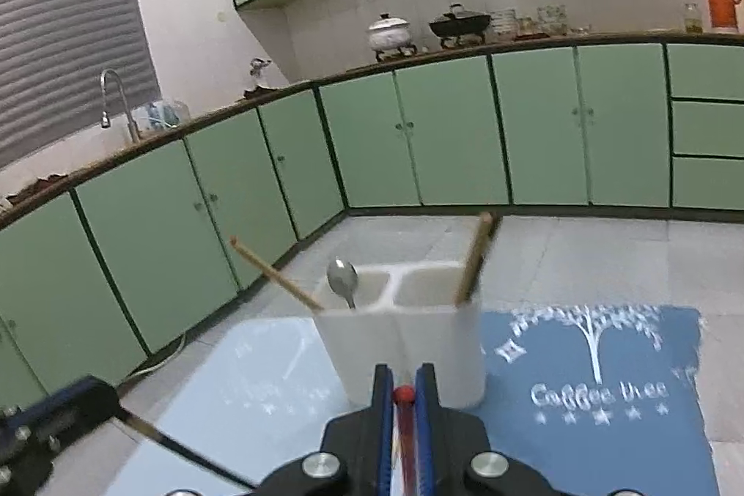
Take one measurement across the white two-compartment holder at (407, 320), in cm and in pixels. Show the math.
Actual span ~ 14.1 cm
Opposite edges: (323, 340), (479, 334)
Span in pixels = sqrt((479 - 323)**2 + (340 - 334)**2) = 156 px
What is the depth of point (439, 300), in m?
0.415
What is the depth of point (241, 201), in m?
1.820
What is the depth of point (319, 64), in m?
2.704
